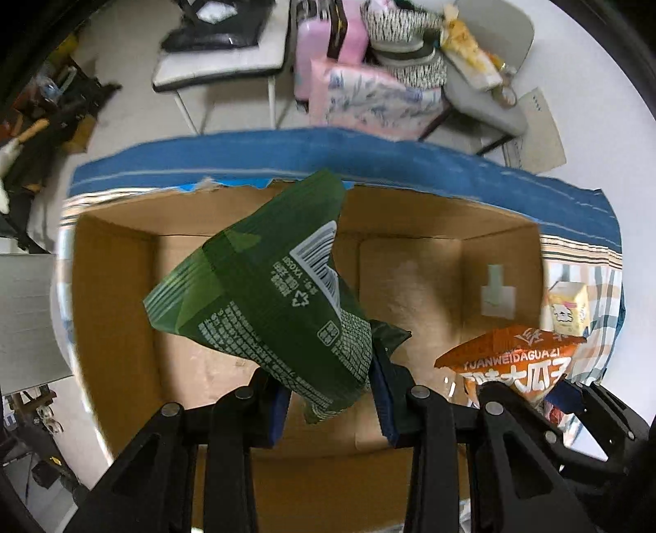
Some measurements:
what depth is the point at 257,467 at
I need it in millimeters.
200 millimeters
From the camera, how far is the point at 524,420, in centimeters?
7.6 centimeters
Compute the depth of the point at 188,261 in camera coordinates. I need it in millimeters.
70 millimeters
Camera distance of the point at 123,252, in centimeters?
14.8 centimeters
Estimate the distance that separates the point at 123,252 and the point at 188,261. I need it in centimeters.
14.3 centimeters
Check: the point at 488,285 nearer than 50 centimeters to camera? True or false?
true
